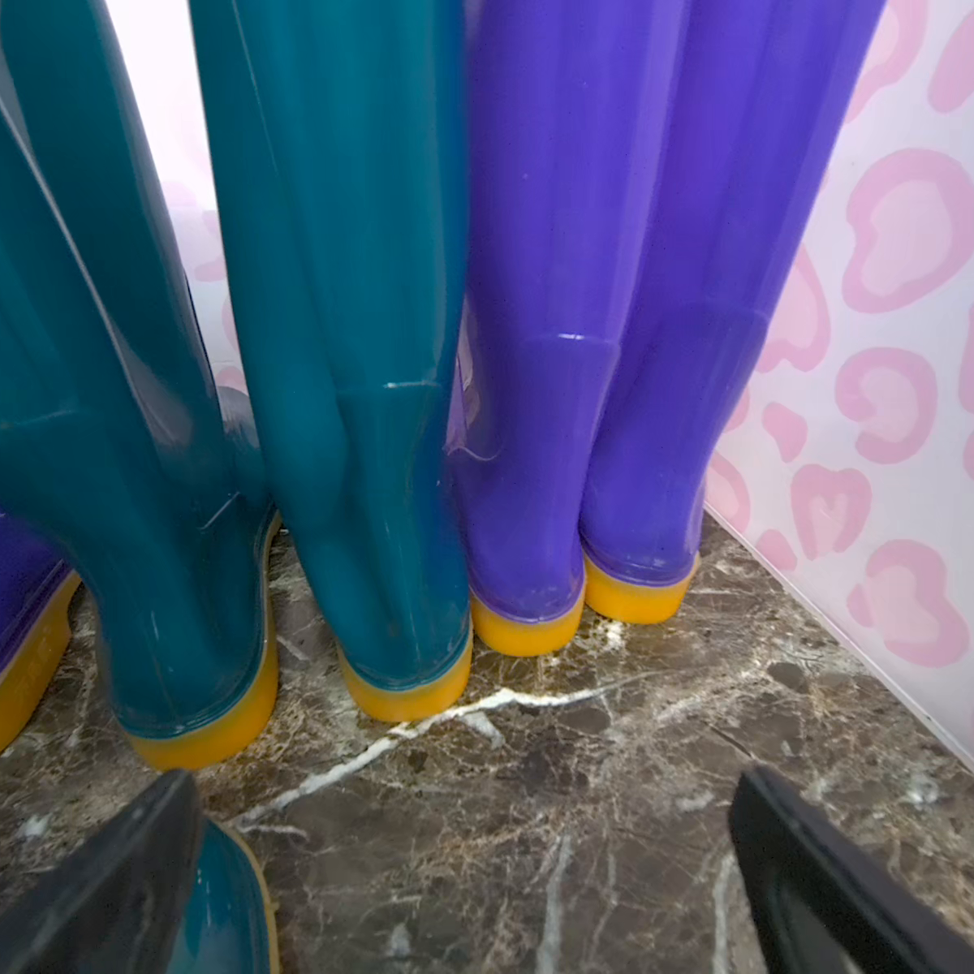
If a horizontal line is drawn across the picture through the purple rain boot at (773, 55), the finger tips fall below it.
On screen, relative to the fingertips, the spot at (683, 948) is lower.
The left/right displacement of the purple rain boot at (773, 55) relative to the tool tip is 7.7 centimetres right.
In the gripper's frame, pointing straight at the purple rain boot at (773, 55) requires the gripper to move up.
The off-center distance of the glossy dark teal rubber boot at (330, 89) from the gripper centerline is 2.4 centimetres left.
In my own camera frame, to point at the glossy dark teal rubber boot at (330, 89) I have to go up.
